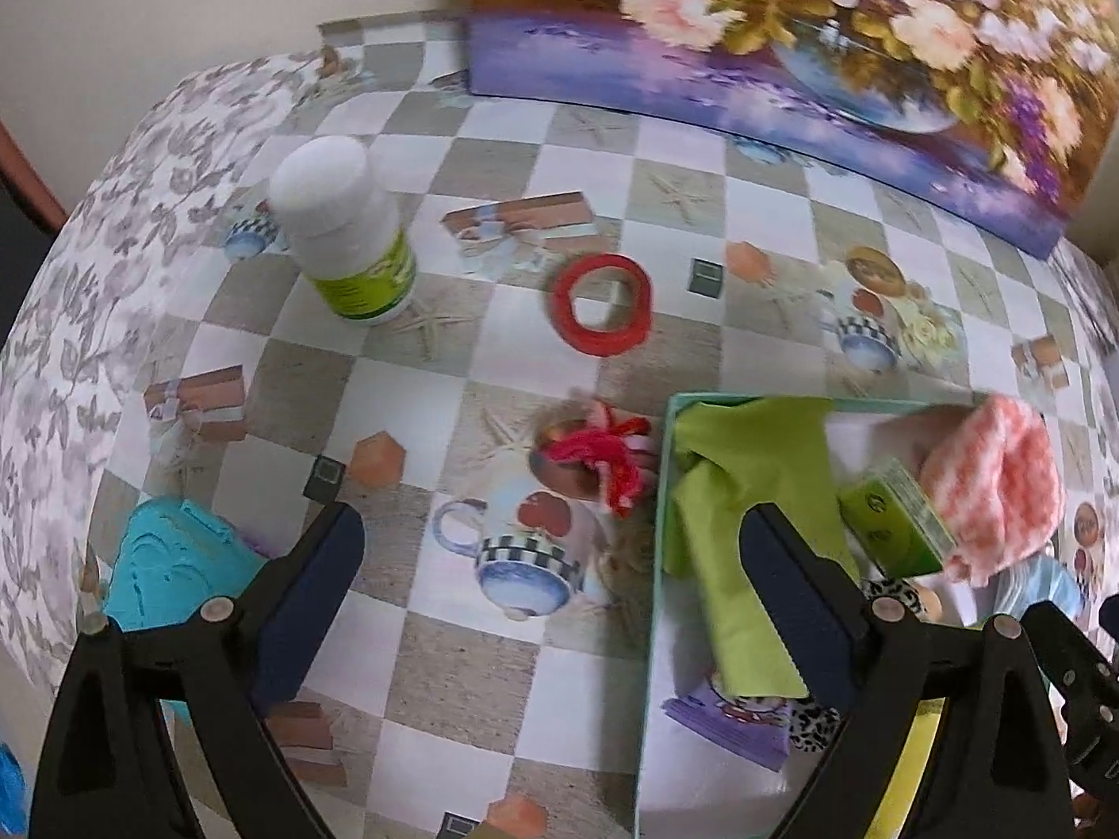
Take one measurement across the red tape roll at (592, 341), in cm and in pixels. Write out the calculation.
Real size ~ 5.3 cm
Opposite edges: (551, 305), (651, 305)
Apparent size = 651 - 551 = 100 px
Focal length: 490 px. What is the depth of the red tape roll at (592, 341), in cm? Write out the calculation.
Depth = focal length * real size / apparent size = 490 * 5.3 / 100 = 26.0 cm
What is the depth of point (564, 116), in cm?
33.6
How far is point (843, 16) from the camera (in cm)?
22.5
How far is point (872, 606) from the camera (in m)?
0.066
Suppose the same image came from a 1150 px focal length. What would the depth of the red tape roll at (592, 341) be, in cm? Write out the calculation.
Depth = focal length * real size / apparent size = 1150 * 5.3 / 100 = 61.0 cm
